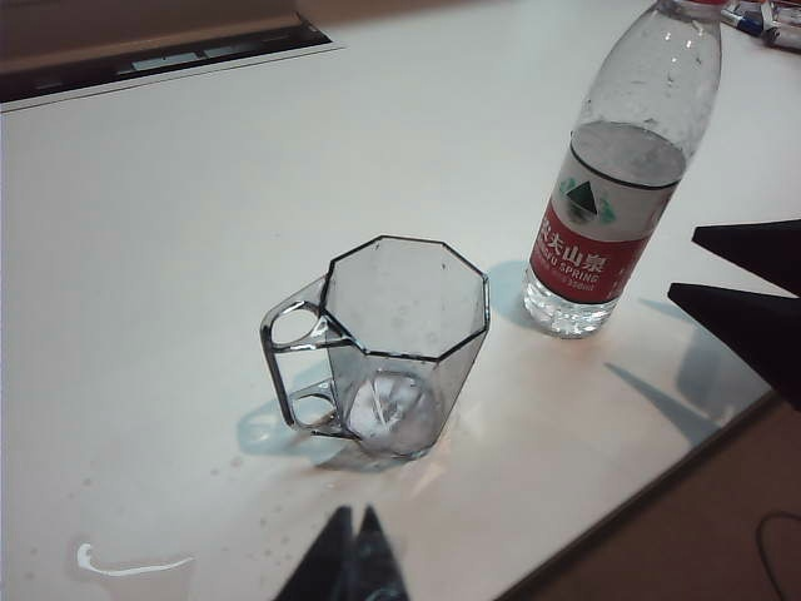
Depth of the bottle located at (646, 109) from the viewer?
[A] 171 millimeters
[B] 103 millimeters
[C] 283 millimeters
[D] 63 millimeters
C
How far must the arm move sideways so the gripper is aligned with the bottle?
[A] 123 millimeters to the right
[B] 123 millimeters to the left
A
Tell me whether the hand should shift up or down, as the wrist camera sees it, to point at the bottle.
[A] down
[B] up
B
